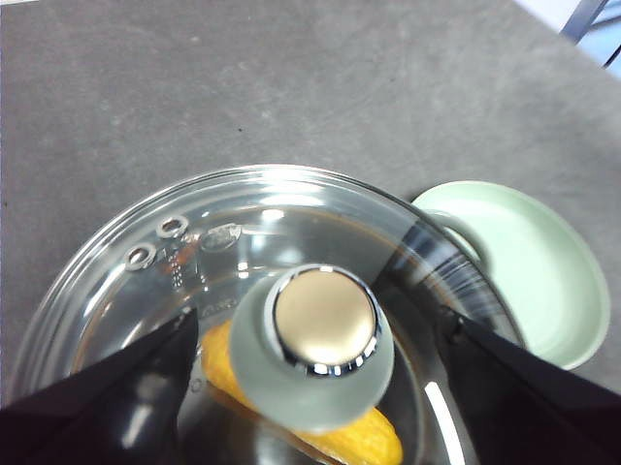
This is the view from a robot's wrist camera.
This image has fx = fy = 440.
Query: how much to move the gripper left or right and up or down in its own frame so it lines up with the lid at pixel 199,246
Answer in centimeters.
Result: The alignment correction needed for the lid at pixel 199,246 in gripper coordinates is 7.0 centimeters left and 2.8 centimeters down.
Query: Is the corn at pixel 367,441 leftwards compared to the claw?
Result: No.
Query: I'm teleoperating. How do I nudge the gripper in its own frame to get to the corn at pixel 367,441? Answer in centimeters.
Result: Go 2.8 centimeters right, 12.6 centimeters down and 7.8 centimeters forward.
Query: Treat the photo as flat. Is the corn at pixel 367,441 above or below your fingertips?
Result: The corn at pixel 367,441 appears below the fingertips in the photo.
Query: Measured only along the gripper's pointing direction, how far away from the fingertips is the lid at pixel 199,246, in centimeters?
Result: Around 12.8 centimeters forward.
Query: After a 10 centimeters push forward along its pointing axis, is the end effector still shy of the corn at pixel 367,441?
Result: No.
